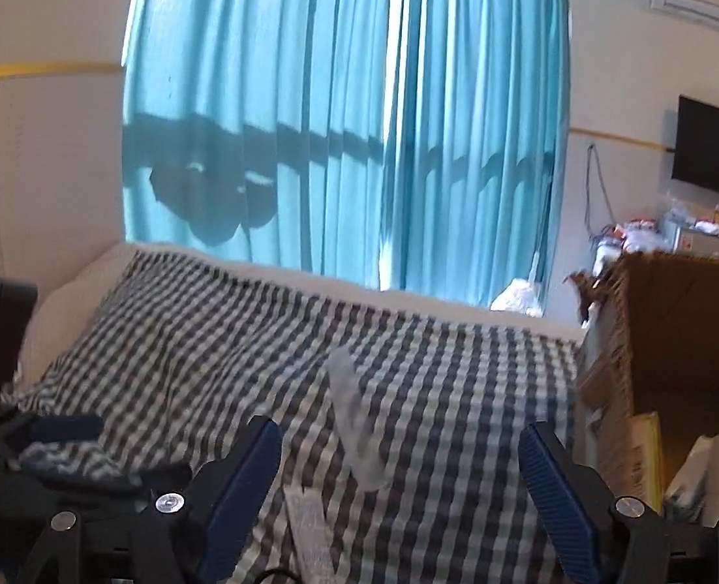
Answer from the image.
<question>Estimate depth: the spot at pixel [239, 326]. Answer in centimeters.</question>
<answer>Approximately 49.4 cm</answer>
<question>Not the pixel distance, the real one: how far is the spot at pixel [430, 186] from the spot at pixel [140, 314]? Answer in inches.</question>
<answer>Approximately 78.3 in</answer>
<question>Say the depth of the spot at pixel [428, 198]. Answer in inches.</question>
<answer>Approximately 89.1 in</answer>
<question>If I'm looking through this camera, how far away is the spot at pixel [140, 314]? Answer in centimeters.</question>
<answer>Approximately 48.0 cm</answer>
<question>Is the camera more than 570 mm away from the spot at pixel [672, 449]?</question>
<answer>No</answer>
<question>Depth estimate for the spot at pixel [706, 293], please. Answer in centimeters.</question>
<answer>Approximately 20.3 cm</answer>
